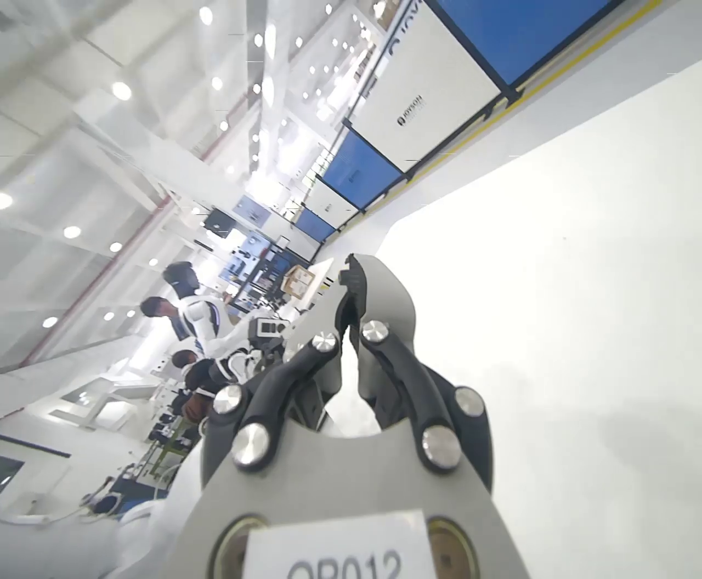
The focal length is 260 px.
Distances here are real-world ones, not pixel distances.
the point at (147, 46) ↔ the point at (622, 203) distance: 5796 millimeters
the point at (504, 222) / the point at (97, 185) distance: 6296 millimeters
straight-line distance the point at (629, 169) to the point at (530, 409): 282 millimeters
the point at (147, 46) camera depth: 3602 millimeters
the point at (97, 185) distance from lens: 4255 millimeters
depth reading for the point at (622, 203): 260 millimeters
further back: the point at (530, 409) or the point at (225, 111): The point at (225, 111)
depth of the point at (629, 169): 272 millimeters
